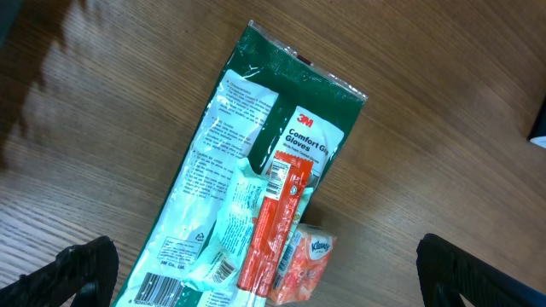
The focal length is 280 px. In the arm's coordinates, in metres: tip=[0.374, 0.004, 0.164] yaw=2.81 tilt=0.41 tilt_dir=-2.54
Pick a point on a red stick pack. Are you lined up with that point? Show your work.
Red stick pack: at (291, 167)
Spot straight below the gripper: (227, 169)
Offset right in the picture ≈ 0.049 m
Offset up in the picture ≈ 0.005 m
Picture right, in the arm's axes = (cos(yaw), sin(yaw)) = (cos(2.81), sin(2.81)) = (-0.946, 0.326)
Picture up, in the arm's axes = (-sin(yaw), cos(yaw)) = (-0.326, -0.946)
Move = offset right × picture right + offset up × picture up = 0.049 × (-0.946, 0.326) + 0.005 × (-0.326, -0.946) = (-0.048, 0.011) m
Target = tip + move = (0.374, 0.004) + (-0.048, 0.011) = (0.326, 0.015) m
Distance to move = √((-0.048)² + 0.011²) = 0.049 m
Lined up (within 0.02 m)? 0.049 ≥ 0.02, so no
